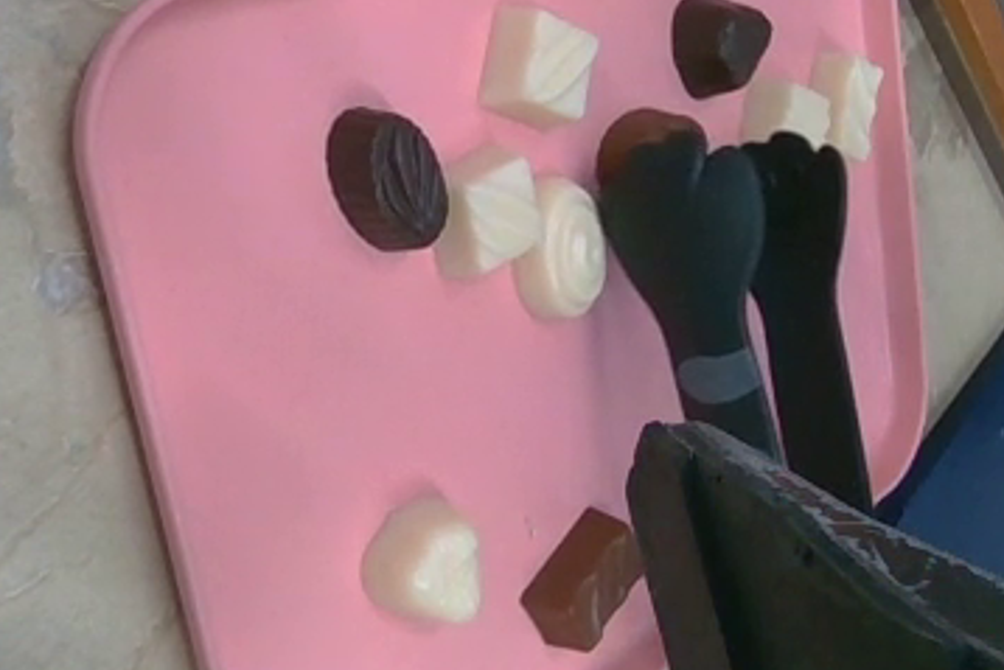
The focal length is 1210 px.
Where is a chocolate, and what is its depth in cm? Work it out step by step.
Pixel: (377, 149)
Edges: (375, 110), (398, 251)
Span in pixels = √((398 - 375)² + (251 - 110)²) = 143 px
Actual span ≈ 3.3 cm
Distance = focal length · actual span / span in pixels = 1210 · 3.3 / 143 = 27.9 cm
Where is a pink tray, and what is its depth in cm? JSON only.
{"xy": [351, 382], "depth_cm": 28.8}
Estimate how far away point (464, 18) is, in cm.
30.3
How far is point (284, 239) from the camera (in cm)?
27.4
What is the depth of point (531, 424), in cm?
32.8
